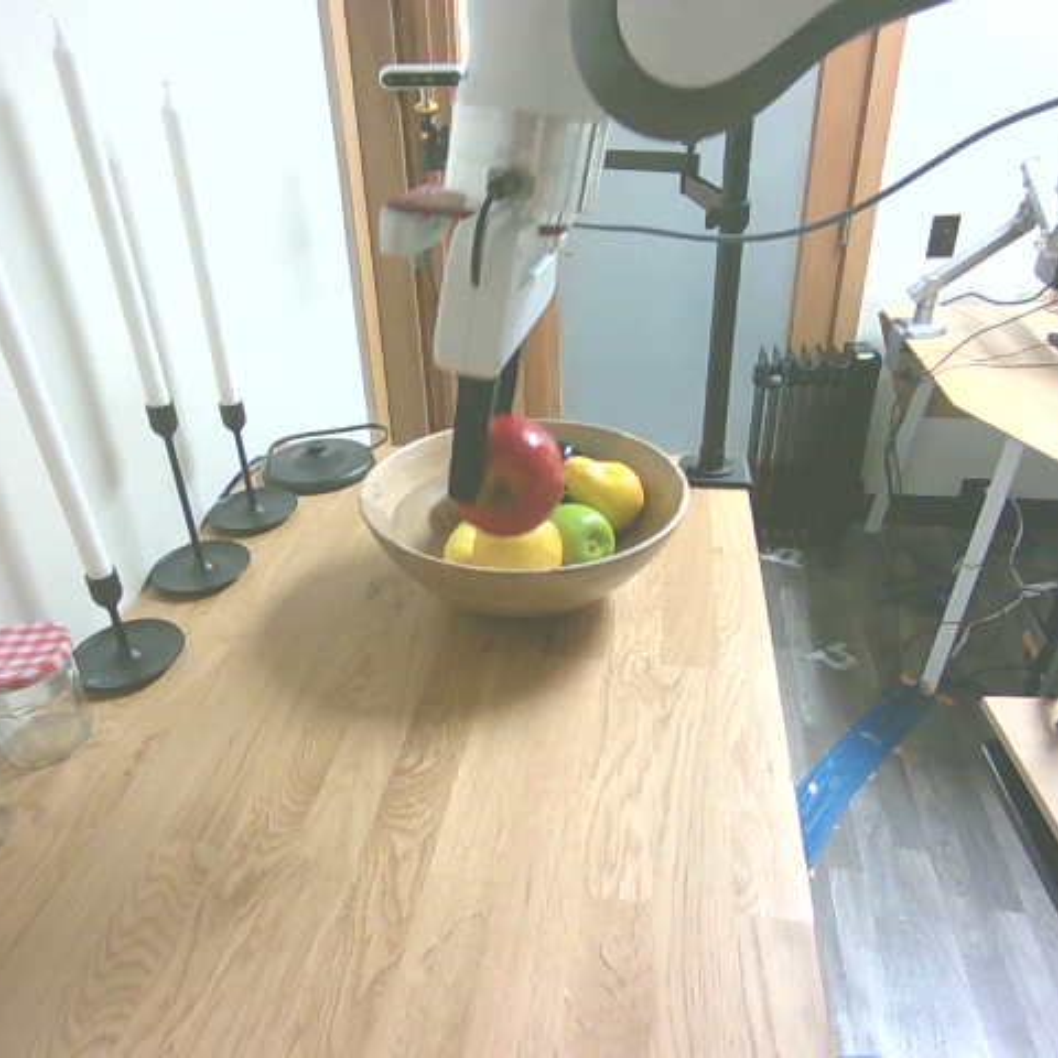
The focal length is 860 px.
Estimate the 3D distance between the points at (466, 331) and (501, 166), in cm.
9.4
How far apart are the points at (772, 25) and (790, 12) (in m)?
0.007
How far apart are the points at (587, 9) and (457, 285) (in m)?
0.13
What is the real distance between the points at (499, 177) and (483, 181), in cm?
1.0
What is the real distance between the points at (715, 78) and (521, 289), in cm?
15.3
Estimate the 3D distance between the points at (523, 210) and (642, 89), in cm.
13.1
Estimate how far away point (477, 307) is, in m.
0.43
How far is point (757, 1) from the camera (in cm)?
32.2
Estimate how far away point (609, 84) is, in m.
0.36
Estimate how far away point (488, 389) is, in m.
0.51
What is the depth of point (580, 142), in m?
0.45
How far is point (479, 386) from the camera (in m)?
0.51
